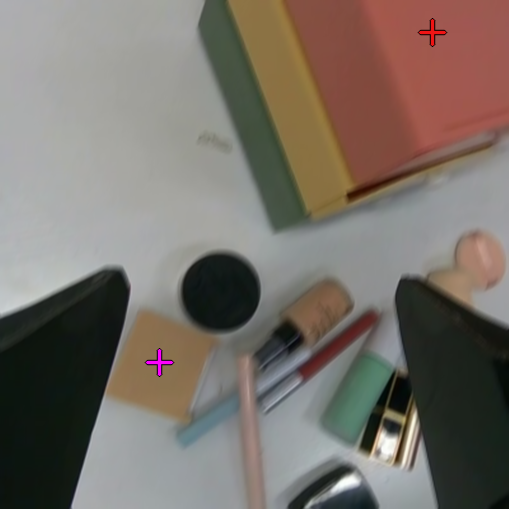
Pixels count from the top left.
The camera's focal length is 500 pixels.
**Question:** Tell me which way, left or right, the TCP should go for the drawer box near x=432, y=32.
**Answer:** Right.

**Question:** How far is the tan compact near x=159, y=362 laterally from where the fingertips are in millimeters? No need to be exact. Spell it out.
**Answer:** Left eighty-four millimetres.

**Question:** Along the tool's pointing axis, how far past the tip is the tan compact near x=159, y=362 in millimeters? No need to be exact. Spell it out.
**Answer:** Seventy-seven millimetres.

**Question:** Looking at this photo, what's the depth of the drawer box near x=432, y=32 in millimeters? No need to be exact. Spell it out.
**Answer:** Two hundred fifty-two millimetres.

